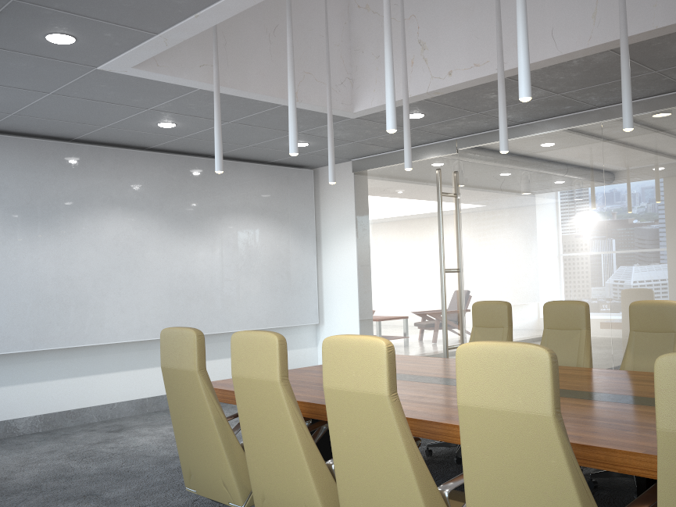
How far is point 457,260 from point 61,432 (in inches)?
210

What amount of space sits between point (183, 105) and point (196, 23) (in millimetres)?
2357

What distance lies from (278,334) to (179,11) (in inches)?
94.2

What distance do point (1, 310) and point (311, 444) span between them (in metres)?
5.52

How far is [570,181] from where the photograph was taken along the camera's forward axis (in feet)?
26.4

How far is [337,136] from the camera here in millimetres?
8890

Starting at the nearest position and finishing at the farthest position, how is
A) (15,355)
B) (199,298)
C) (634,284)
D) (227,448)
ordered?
(227,448) < (634,284) < (15,355) < (199,298)

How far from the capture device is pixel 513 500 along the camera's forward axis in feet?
8.95

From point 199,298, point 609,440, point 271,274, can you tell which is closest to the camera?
point 609,440

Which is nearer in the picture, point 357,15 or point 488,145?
point 357,15

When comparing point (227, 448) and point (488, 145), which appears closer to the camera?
point (227, 448)

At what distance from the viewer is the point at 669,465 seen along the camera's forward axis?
223 cm

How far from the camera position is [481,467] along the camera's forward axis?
2802 millimetres

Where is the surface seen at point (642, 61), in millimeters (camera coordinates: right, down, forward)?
(2697, -1701, 6077)

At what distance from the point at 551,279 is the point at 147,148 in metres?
5.47

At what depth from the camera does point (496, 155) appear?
8.80 meters

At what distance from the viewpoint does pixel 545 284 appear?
830 cm

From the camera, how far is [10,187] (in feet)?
26.2

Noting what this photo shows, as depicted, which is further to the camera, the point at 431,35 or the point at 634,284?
the point at 634,284

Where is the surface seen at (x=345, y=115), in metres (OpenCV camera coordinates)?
(0.08, -1.54, 7.71)

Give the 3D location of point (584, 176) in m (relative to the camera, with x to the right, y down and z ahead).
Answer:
(2.85, -0.89, 7.93)

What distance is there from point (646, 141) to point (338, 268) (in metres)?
5.09

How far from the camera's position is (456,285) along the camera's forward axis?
9252 mm
